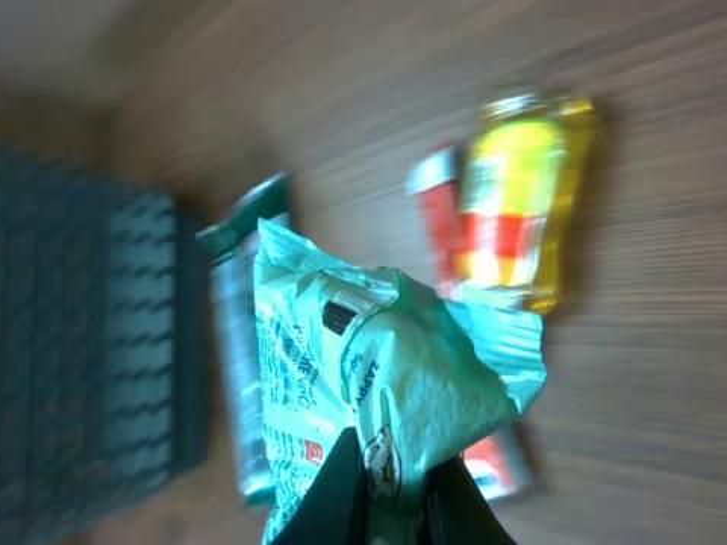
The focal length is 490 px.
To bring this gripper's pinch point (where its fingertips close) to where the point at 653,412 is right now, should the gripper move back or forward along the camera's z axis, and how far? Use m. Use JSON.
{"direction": "forward", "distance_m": 0.157}

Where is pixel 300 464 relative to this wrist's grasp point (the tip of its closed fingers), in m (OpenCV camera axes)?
(-0.020, 0.006, 0.011)

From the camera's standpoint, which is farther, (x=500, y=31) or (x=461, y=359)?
(x=500, y=31)

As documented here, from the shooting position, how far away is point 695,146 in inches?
9.61

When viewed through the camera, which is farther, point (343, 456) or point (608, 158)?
point (608, 158)

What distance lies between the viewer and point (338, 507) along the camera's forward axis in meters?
0.064

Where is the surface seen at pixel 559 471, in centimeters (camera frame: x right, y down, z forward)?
(11.8, 11.9, 28.6)

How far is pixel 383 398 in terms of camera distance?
7.6 cm

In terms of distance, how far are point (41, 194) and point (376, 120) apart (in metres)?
0.317

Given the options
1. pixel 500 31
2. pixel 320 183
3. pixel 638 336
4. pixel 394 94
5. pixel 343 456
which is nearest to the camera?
pixel 343 456

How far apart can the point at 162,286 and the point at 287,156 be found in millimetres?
202

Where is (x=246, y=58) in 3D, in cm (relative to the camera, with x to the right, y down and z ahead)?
(-13.2, -24.2, 56.2)

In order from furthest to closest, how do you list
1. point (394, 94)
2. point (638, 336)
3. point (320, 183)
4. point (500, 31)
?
point (320, 183) > point (394, 94) > point (500, 31) > point (638, 336)

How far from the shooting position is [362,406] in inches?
3.05

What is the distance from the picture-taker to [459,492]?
0.066 metres

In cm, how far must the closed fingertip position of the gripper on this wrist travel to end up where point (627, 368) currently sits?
21.9

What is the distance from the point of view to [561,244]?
0.292 metres

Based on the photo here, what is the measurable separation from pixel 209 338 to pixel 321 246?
0.700 ft

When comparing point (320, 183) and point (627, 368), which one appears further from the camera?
point (320, 183)

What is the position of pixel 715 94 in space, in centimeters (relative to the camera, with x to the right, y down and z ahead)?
(18.1, -9.2, 23.9)

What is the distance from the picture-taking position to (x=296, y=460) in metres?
0.107

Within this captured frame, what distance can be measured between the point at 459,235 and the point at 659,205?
12.2 centimetres

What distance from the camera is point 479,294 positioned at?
0.927 feet

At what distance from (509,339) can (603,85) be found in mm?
253

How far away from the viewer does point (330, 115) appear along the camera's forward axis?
1.482 feet

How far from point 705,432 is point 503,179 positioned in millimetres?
167

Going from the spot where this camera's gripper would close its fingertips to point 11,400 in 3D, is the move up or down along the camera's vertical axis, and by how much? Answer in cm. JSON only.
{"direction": "down", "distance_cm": 7.4}
